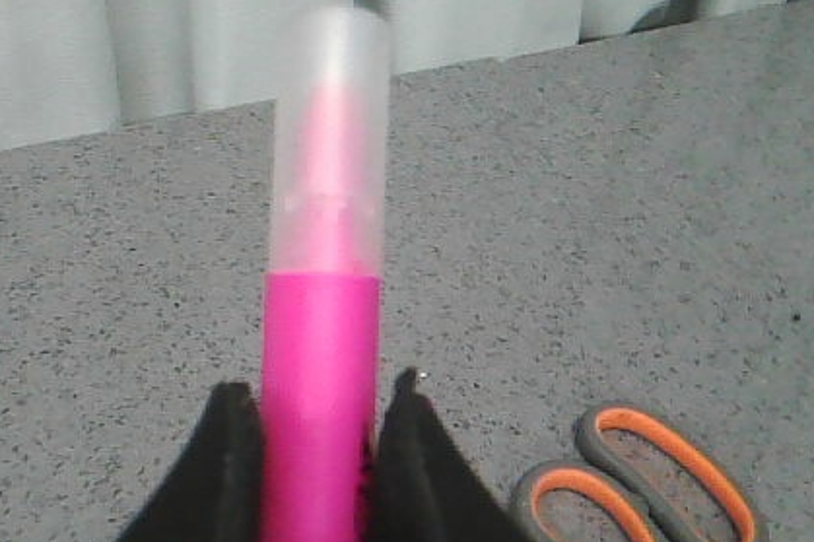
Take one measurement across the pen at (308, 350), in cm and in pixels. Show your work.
True size ~ 1.3 cm
Endpoints: (266, 349), (378, 353)
Size in the image = sqrt((378 - 266)**2 + (353 - 349)**2) = 112 px
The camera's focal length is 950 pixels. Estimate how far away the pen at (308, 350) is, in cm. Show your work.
Distance from the camera = focal length * true size / size in the image = 950 * 1.3 / 112 = 11.0 cm
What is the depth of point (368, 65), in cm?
11.8
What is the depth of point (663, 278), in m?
0.428
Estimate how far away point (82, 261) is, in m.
0.407
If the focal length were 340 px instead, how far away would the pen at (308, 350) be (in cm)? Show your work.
Distance from the camera = focal length * true size / size in the image = 340 * 1.3 / 112 = 3.9 cm
